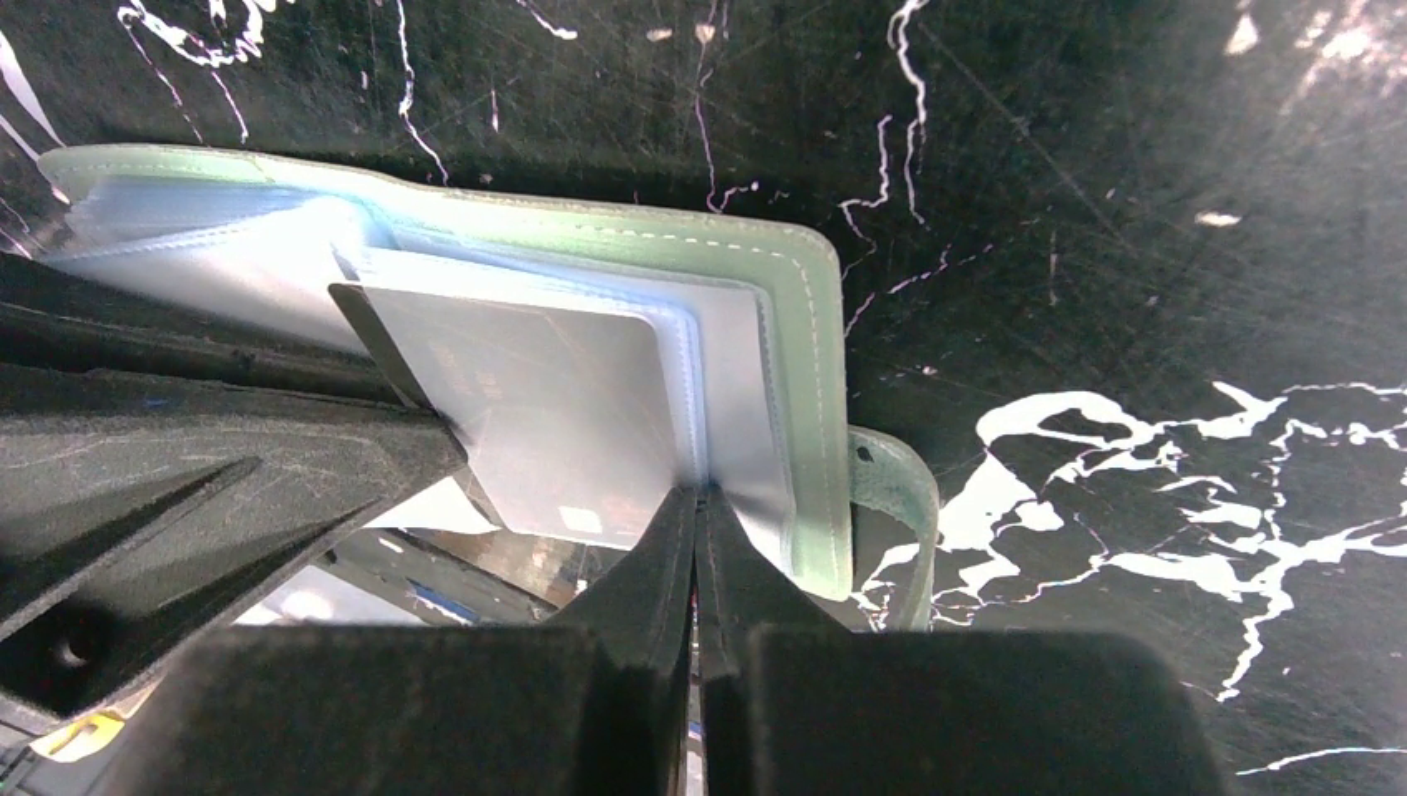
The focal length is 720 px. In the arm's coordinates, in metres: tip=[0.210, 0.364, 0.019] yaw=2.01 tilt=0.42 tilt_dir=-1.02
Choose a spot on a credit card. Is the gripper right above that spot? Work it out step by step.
Credit card: pixel (533, 415)
Going straight down, the gripper lands at: (704, 480)
Error right in the picture ≈ -0.030 m
Error up in the picture ≈ 0.022 m
Picture right, in the arm's axes = (cos(yaw), sin(yaw)) = (cos(2.01), sin(2.01)) = (-0.425, 0.905)
Picture up, in the arm's axes = (-sin(yaw), cos(yaw)) = (-0.905, -0.425)
Move = error right × picture right + error up × picture up = -0.030 × (-0.425, 0.905) + 0.022 × (-0.905, -0.425) = (-0.007, -0.036) m
Target = tip + move = (0.210, 0.364) + (-0.007, -0.036) = (0.203, 0.328) m
Distance to move = √((-0.007)² + (-0.036)²) = 0.037 m
Lined up (within 0.02 m)? 0.037 ≥ 0.02, so no
